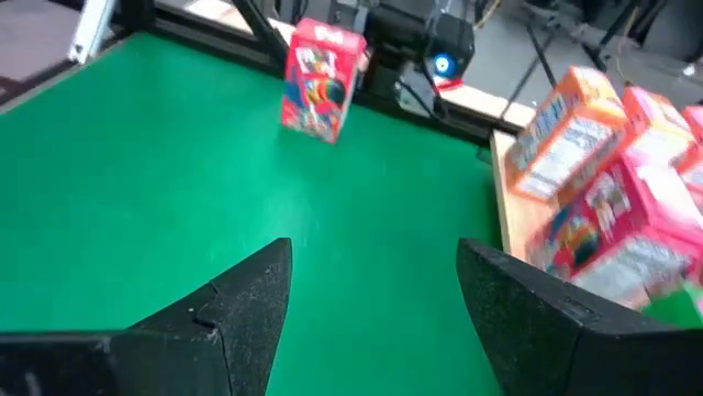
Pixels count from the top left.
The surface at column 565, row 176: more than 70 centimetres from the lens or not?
no

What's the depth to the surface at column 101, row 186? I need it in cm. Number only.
32.3

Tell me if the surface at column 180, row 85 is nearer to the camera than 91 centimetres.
yes

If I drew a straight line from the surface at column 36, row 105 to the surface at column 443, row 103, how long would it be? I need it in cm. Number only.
49.7

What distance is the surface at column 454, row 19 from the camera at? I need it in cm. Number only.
201.4

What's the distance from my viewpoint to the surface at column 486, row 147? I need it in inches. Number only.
20.3

